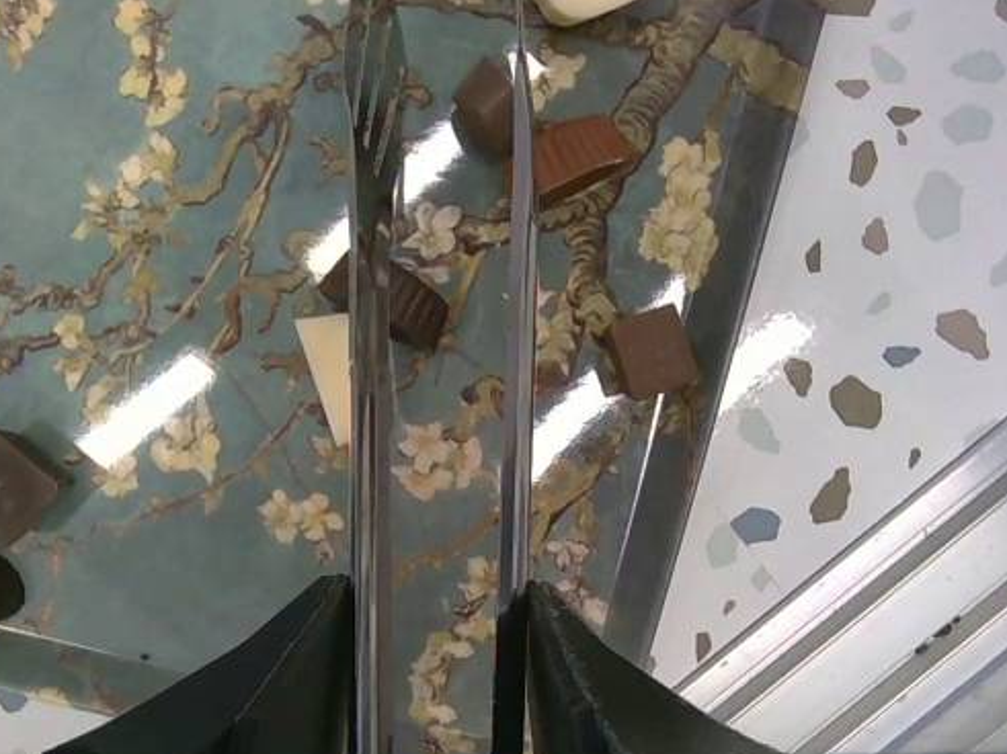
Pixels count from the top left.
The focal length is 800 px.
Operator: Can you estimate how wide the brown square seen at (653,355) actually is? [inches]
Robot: ~0.9 inches.
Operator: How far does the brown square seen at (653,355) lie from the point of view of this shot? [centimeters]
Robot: ~22.5 centimeters.
